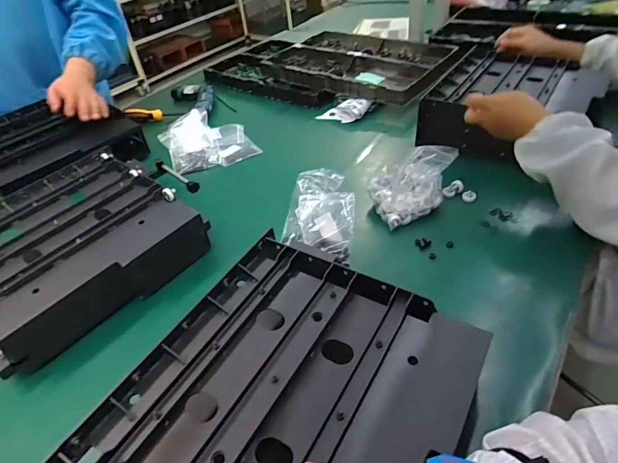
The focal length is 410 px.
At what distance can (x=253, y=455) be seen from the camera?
361 mm

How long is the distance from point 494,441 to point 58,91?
1.040 metres

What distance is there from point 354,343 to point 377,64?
3.114ft

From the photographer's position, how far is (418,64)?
3.688 ft

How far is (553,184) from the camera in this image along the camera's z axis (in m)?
0.607

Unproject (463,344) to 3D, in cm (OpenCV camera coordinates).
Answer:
(16.1, 11.8, 42.5)

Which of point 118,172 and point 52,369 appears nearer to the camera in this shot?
point 52,369

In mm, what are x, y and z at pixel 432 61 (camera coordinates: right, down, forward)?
(350, -483, 1158)

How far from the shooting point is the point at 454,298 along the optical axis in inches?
24.92

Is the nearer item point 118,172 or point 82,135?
point 118,172

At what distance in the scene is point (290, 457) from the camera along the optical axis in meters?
0.357

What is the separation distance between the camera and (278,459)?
35.7cm

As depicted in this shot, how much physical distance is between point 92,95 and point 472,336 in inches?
36.11

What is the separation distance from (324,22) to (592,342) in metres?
1.627

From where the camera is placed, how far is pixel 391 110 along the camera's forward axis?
3.413ft

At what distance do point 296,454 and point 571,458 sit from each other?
220 mm

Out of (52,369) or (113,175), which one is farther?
(113,175)

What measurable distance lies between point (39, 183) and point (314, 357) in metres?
0.625

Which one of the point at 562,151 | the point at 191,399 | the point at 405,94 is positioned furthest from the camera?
the point at 405,94

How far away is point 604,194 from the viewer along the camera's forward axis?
573 millimetres

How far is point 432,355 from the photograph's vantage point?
0.419 metres

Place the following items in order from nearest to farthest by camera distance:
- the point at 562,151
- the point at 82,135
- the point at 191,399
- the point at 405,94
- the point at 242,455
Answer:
the point at 242,455 → the point at 191,399 → the point at 562,151 → the point at 82,135 → the point at 405,94

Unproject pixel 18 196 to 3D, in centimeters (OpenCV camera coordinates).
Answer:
(-50.7, -6.0, 71.2)
